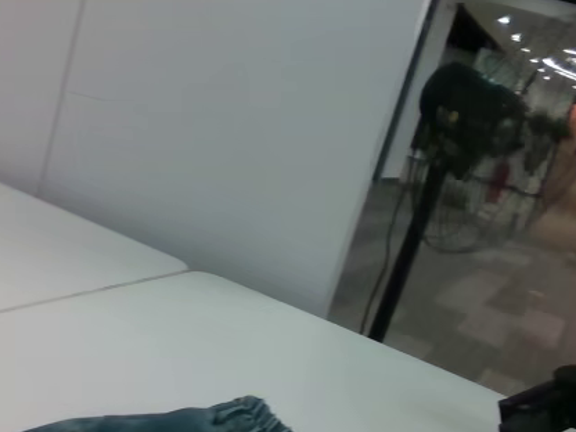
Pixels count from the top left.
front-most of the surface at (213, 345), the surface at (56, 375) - The surface at (56, 375)
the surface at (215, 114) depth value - 95 cm
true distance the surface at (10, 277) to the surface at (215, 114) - 34 cm
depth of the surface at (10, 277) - 69 cm
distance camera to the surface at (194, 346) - 66 cm
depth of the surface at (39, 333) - 59 cm
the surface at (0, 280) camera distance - 67 cm
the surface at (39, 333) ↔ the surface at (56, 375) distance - 7 cm
